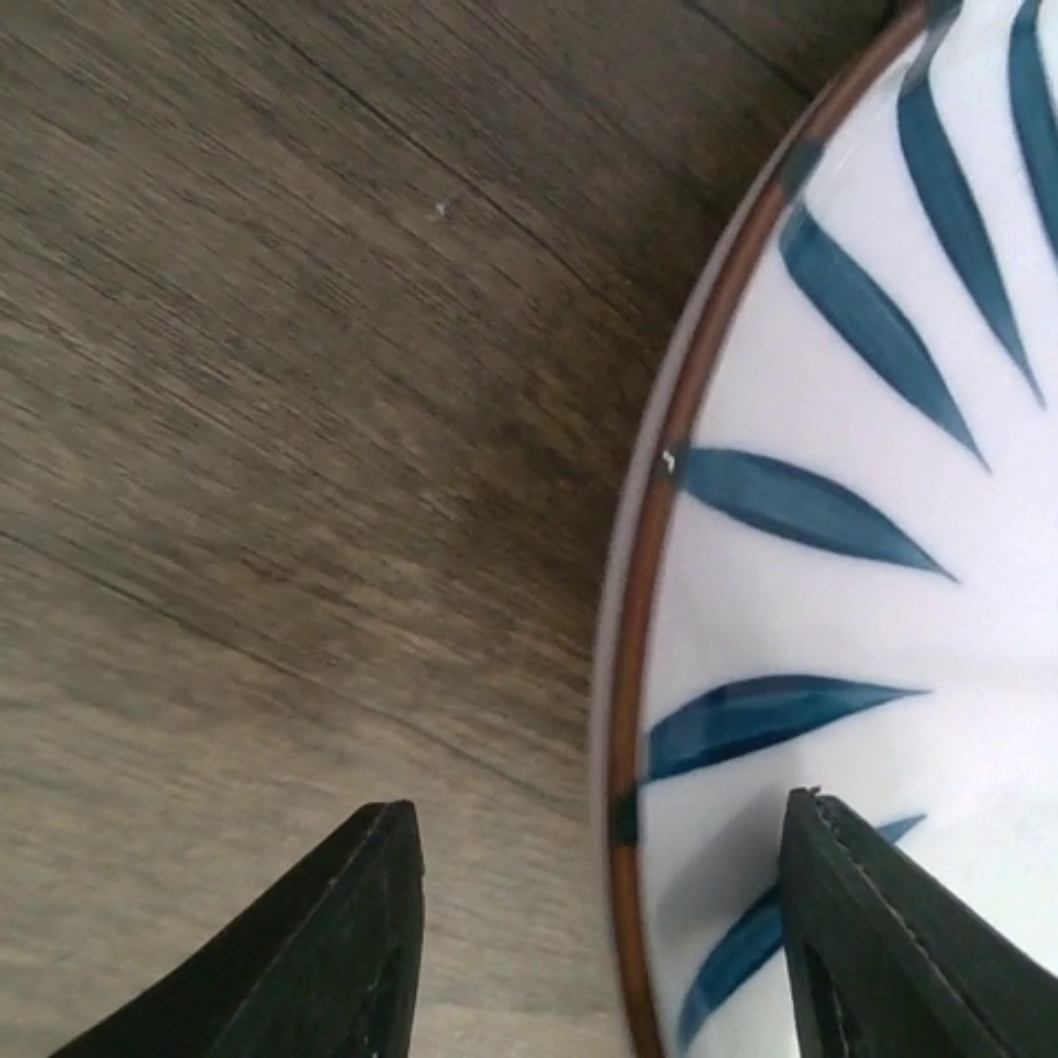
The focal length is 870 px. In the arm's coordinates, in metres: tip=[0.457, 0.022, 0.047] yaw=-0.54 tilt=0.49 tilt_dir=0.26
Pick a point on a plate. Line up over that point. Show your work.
Plate: pixel (951, 571)
Spot straight below the gripper: (600, 851)
Gap right in the image ~ 0.064 m
Gap up in the image ~ 0.025 m
Image right, in the arm's axes = (cos(yaw), sin(yaw)) = (cos(-0.54), sin(-0.54)) = (0.858, -0.514)
Image up, in the arm's axes = (-sin(yaw), cos(yaw)) = (0.514, 0.858)
Move = gap right * image right + gap up * image up = 0.064 * (0.858, -0.514) + 0.025 * (0.514, 0.858) = (0.068, -0.011) m
New position = tip + move = (0.457, 0.022) + (0.068, -0.011) = (0.525, 0.011) m
Length of the move = sqrt(0.068**2 + (-0.011)**2) = 0.069 m
Lined up to begin with (within 0.02 m)? 0.069 >= 0.02, so no
